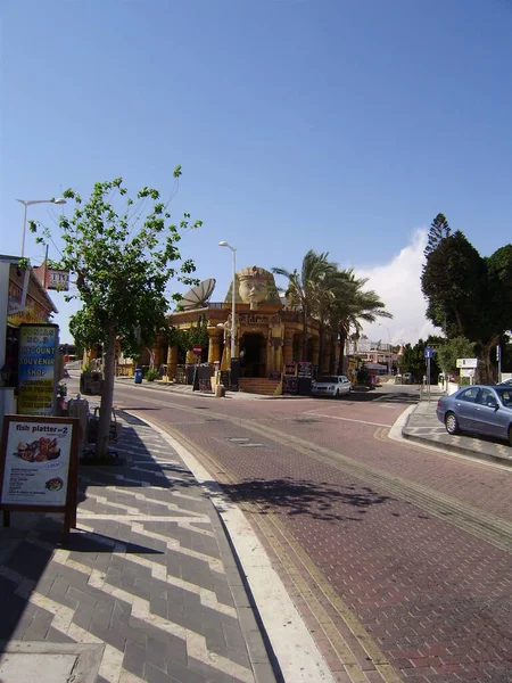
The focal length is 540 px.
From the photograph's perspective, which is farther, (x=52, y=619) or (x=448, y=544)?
(x=448, y=544)

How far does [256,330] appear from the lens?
38875mm

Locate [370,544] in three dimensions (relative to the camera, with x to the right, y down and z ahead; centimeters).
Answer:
(122, 217, 583)

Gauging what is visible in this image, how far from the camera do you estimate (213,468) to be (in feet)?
33.0

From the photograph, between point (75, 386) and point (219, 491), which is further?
point (75, 386)

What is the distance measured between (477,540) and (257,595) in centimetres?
283

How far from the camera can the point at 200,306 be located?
48344 mm

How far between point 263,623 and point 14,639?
1.73 m

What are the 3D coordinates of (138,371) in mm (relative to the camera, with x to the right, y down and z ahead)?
(-9413, 2410, 43562)

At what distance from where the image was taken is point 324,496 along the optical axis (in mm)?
7926

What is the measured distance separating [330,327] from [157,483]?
34338 millimetres

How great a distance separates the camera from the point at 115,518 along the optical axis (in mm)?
6367

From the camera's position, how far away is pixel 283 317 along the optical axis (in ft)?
130

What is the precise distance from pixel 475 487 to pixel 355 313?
34291 millimetres

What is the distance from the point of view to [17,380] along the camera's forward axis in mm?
9188

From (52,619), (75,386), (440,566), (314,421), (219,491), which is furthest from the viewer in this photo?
(75,386)

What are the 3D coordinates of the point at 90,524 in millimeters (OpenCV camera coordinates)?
(-1843, 2033, 6066)

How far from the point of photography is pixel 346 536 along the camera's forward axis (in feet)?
20.0

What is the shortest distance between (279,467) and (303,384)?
1037 inches

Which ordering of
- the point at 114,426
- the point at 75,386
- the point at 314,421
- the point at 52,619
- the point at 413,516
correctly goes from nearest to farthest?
the point at 52,619 → the point at 413,516 → the point at 114,426 → the point at 314,421 → the point at 75,386

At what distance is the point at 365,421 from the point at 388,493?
11484mm

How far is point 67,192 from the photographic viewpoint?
9.36m

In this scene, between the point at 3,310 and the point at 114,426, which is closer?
the point at 3,310
